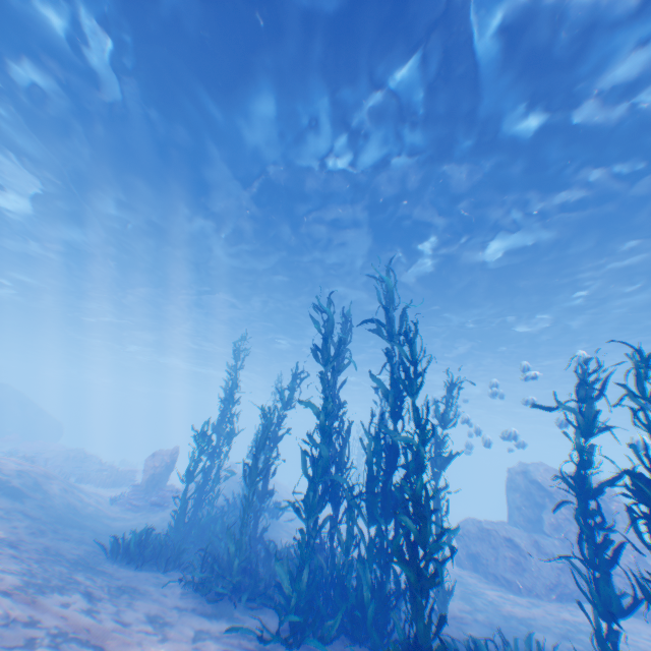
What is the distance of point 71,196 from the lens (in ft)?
49.7

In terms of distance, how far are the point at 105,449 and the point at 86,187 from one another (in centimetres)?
8251

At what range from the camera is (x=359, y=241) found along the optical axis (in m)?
15.1

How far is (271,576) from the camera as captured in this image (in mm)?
8031

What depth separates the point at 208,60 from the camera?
9039 mm

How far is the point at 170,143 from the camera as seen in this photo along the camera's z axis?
1172 cm

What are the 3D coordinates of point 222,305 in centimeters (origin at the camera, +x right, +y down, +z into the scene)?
(-756, -145, 2384)

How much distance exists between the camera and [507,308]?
18.6 m

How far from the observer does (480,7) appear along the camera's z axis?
726cm

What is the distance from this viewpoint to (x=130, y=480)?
73.6 ft

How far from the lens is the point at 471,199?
1205 cm

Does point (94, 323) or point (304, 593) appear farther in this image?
point (94, 323)

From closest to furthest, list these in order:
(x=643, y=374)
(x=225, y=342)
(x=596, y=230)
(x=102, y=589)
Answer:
(x=643, y=374)
(x=102, y=589)
(x=596, y=230)
(x=225, y=342)

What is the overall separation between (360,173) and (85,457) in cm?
2766

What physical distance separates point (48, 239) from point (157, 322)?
11458mm

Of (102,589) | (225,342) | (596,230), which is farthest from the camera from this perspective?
(225,342)

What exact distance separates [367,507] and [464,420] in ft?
30.9

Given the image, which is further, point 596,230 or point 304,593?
point 596,230

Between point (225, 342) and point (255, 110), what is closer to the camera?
point (255, 110)

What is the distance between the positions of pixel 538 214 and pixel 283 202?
989cm

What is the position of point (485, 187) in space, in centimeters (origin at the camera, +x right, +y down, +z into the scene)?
(566, -487, 1149)

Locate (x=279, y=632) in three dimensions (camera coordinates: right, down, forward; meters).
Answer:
(-0.84, 5.59, 5.93)

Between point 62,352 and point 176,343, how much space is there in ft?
82.1
